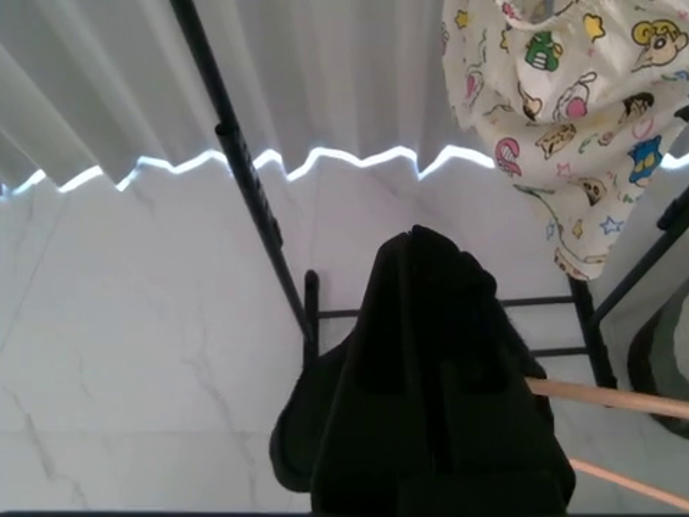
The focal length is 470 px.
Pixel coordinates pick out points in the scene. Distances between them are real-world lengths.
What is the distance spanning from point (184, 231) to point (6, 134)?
547mm

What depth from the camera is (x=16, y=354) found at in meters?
1.284

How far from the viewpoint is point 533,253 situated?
1.325 metres

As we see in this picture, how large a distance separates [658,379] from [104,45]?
1.584 m

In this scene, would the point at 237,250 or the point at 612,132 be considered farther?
the point at 237,250

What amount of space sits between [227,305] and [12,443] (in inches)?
23.43

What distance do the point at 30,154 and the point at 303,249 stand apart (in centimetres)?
85.4

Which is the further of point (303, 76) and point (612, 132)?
point (303, 76)

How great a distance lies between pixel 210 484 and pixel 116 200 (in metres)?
0.915

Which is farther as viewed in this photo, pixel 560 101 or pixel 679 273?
pixel 679 273

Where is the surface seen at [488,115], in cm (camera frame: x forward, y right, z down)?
(59.0, 18.6, -18.3)

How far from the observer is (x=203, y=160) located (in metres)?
1.576

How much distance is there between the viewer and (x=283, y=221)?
4.731ft

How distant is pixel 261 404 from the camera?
1173 mm

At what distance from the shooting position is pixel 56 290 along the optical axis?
1.370 meters

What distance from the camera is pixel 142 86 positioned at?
4.626 ft

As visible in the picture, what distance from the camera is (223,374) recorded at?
121.9 cm

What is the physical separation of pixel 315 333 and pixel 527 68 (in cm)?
90.3

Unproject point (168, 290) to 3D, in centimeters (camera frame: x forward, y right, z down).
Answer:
(134.9, -49.1, 9.2)

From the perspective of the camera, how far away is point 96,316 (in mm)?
1323

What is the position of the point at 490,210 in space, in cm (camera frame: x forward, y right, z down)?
(140.9, 44.8, -14.6)
